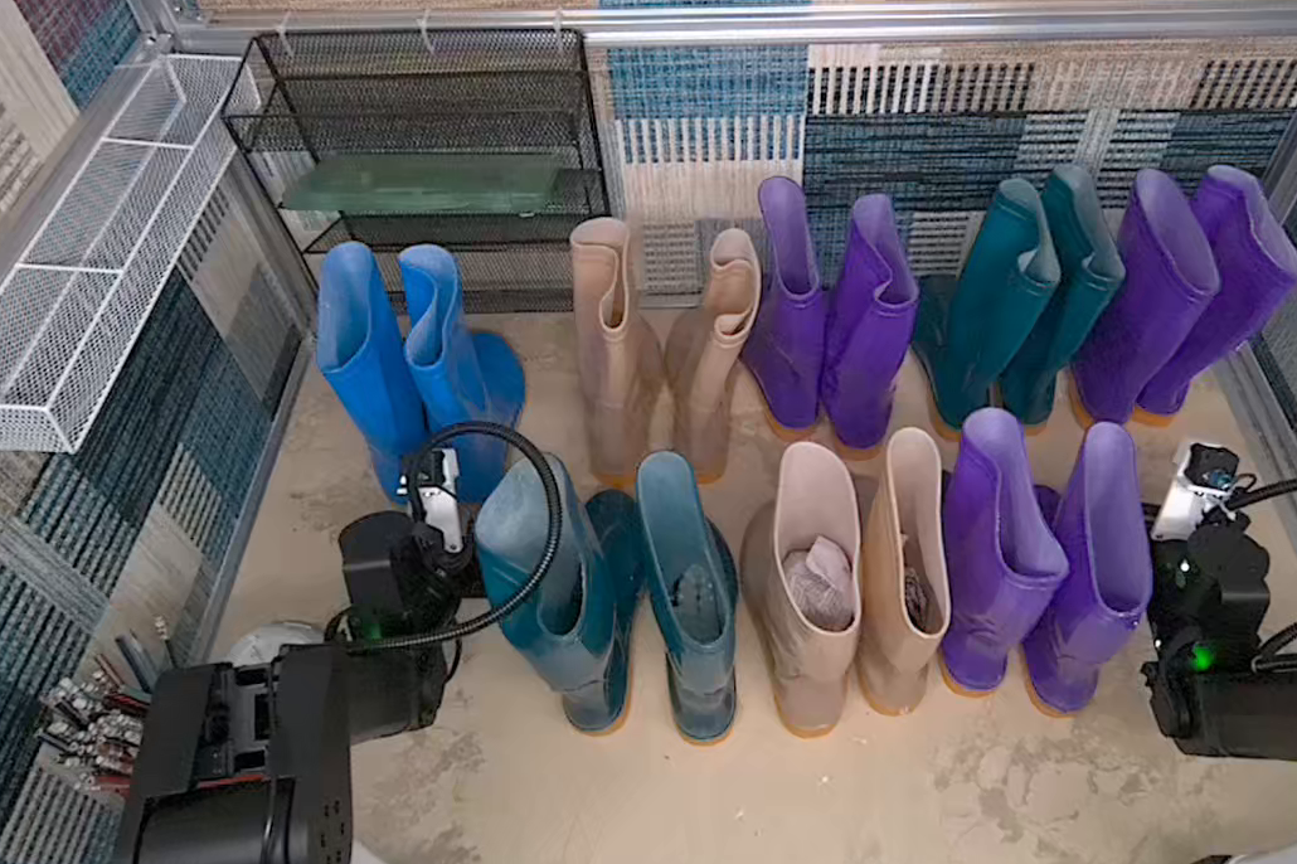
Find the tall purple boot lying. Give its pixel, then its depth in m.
(1256, 261), 0.899 m
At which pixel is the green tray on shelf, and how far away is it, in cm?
(343, 183), 99.7 cm
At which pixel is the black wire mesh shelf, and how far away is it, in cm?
(486, 147), 109.6 cm
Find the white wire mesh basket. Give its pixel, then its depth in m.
(58, 326), 0.742 m
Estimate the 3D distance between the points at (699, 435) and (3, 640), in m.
0.60
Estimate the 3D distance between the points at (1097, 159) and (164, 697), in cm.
105.7
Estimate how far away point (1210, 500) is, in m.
0.78
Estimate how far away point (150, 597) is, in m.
0.92
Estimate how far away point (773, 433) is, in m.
1.09
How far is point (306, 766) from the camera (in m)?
0.47
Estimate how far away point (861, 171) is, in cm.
113.5
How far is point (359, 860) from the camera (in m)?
0.57
